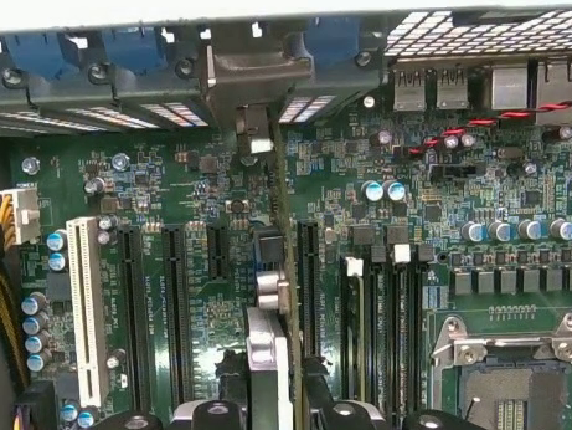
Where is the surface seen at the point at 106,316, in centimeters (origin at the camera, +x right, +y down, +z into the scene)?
(-8.6, 4.8, 22.6)

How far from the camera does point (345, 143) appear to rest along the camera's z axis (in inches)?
8.87

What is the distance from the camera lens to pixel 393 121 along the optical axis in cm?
22.5

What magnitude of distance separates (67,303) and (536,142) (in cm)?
23.1

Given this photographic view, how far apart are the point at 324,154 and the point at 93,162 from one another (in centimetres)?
10.6

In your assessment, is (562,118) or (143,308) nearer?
(562,118)

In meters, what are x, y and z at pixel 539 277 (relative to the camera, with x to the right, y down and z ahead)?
(0.117, 0.029, 0.234)

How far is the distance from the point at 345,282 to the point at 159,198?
9.4cm

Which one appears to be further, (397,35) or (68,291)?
(68,291)

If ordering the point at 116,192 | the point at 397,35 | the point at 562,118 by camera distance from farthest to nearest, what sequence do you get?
the point at 116,192 → the point at 562,118 → the point at 397,35

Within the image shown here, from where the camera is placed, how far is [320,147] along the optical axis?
0.23 meters

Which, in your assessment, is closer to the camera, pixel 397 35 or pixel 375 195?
pixel 397 35

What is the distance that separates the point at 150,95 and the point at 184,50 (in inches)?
0.53

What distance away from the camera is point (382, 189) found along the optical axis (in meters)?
0.22

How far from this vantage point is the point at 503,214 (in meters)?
0.23

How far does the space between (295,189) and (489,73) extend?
0.09 metres

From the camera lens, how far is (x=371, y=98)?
0.21 meters

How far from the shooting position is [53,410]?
22.3 cm

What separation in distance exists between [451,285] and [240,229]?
0.334ft

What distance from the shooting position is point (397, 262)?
21.7cm

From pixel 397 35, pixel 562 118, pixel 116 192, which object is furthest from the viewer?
pixel 116 192

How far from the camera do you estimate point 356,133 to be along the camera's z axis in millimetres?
225

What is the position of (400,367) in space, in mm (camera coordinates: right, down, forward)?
(54, 72, 236)
